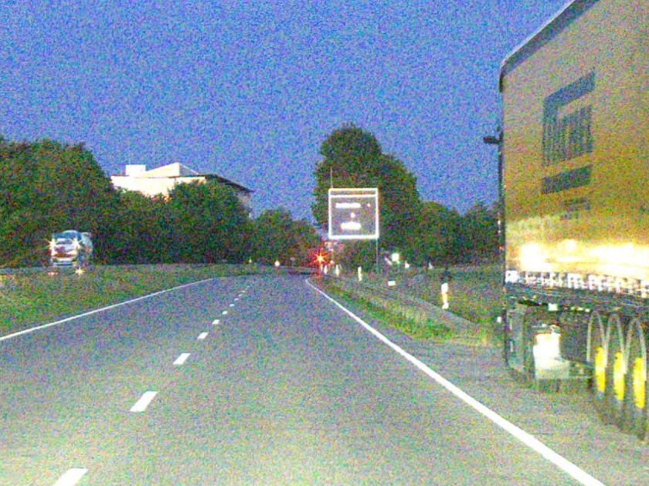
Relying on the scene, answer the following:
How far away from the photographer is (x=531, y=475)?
729 inches

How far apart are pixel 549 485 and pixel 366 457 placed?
7.99 feet

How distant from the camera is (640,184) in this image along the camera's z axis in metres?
22.3

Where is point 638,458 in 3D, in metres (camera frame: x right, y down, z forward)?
(2.38, 1.63, 20.09)

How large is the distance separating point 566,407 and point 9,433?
7.09 meters

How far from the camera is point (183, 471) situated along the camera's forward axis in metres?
18.7

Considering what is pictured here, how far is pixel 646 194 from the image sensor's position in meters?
22.1

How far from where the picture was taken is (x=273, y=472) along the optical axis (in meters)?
18.6

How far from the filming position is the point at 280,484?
57.4 ft

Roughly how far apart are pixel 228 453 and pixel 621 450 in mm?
3249

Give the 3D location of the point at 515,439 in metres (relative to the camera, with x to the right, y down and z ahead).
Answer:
(1.61, 1.65, 22.32)

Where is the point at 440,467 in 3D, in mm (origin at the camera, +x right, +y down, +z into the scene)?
(843, 1619, 19150)

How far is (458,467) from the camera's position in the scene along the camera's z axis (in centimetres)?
1919

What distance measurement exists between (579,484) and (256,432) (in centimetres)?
458

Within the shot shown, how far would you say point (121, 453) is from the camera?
20196 millimetres

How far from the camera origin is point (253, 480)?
17.9 meters
